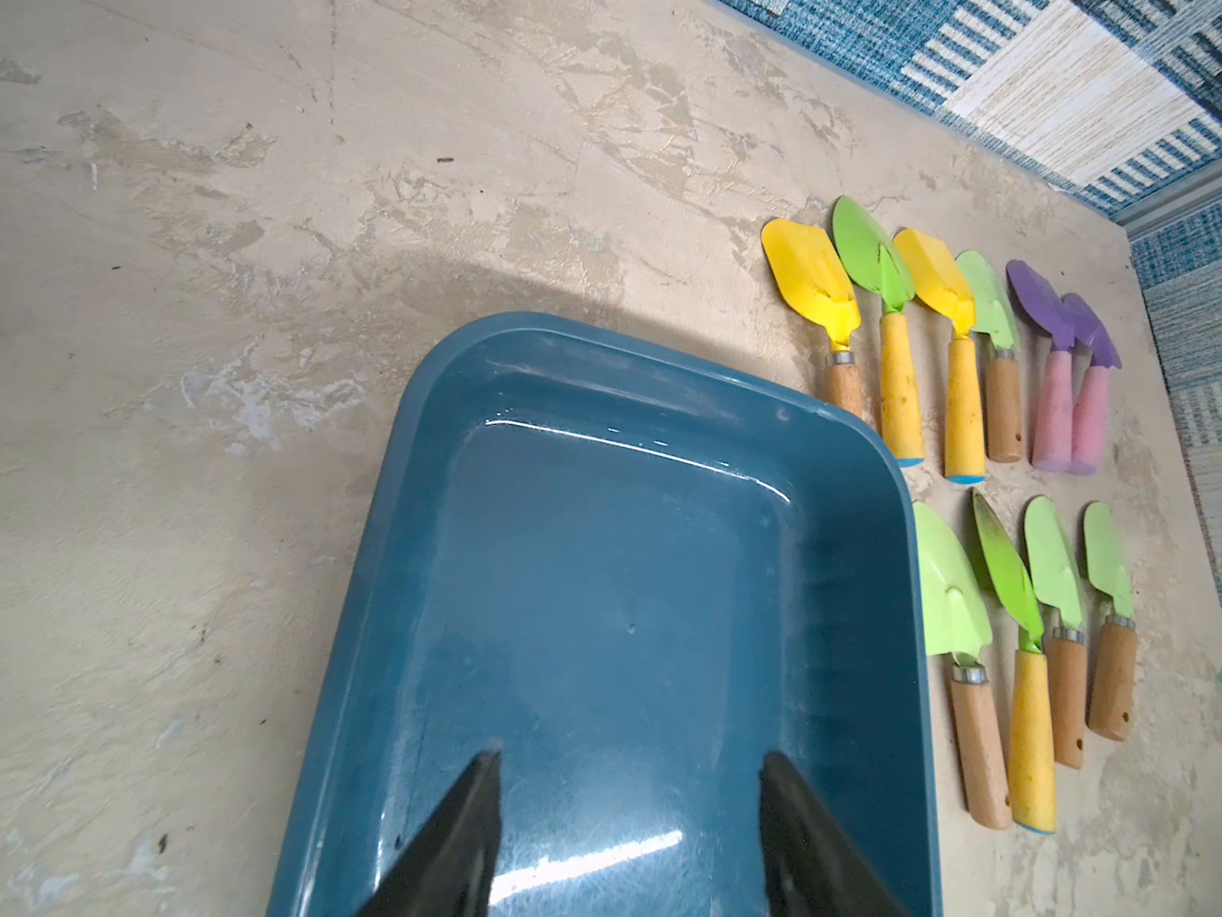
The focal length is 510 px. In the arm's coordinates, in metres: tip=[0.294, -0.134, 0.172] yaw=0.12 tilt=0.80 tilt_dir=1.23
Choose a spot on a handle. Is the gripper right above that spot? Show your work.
Handle: at (898, 367)
Where the gripper would land: (501, 643)
Gap right in the picture ≈ 0.253 m
Gap up in the picture ≈ 0.153 m
Picture right, in the arm's axes = (cos(yaw), sin(yaw)) = (cos(0.12), sin(0.12)) = (0.993, 0.120)
Picture up, in the arm's axes = (-sin(yaw), cos(yaw)) = (-0.120, 0.993)
Move = gap right * picture right + gap up * picture up = 0.253 * (0.993, 0.120) + 0.153 * (-0.120, 0.993) = (0.233, 0.182) m
New position = tip + move = (0.294, -0.134) + (0.233, 0.182) = (0.527, 0.048) m
Length of the move = sqrt(0.233^2 + 0.182^2) = 0.296 m
Lined up (within 0.02 m)? 0.296 >= 0.02, so no
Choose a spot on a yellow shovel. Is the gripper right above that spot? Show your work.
Yellow shovel: at (811, 278)
Where the gripper would land: (501, 643)
Gap right in the picture ≈ 0.181 m
Gap up in the picture ≈ 0.198 m
Picture right, in the arm's axes = (cos(yaw), sin(yaw)) = (cos(0.12), sin(0.12)) = (0.993, 0.120)
Picture up, in the arm's axes = (-sin(yaw), cos(yaw)) = (-0.120, 0.993)
Move = gap right * picture right + gap up * picture up = 0.181 * (0.993, 0.120) + 0.198 * (-0.120, 0.993) = (0.156, 0.218) m
New position = tip + move = (0.294, -0.134) + (0.156, 0.218) = (0.450, 0.084) m
Length of the move = sqrt(0.156^2 + 0.218^2) = 0.268 m
Lined up (within 0.02 m)? 0.268 >= 0.02, so no
